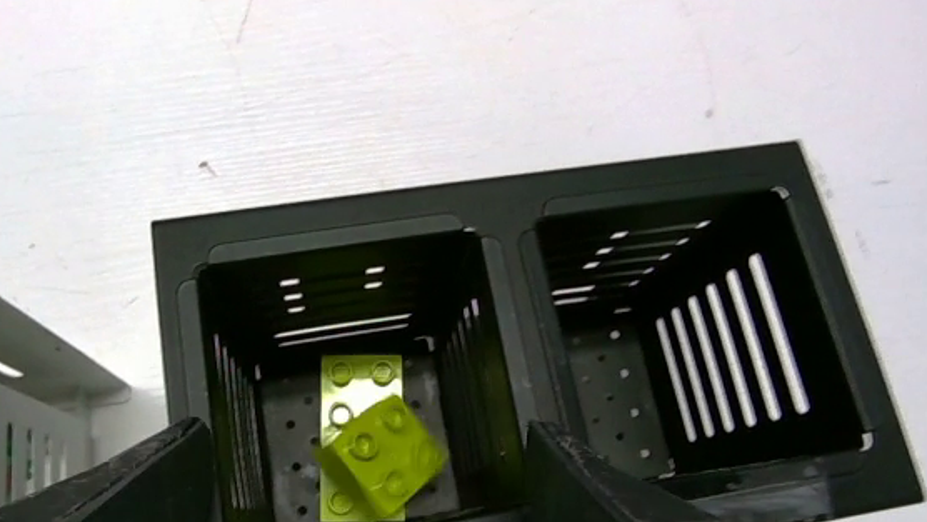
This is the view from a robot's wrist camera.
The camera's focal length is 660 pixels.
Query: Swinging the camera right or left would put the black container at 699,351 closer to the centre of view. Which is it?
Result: Right
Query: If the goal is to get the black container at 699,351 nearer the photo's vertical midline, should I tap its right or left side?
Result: Right
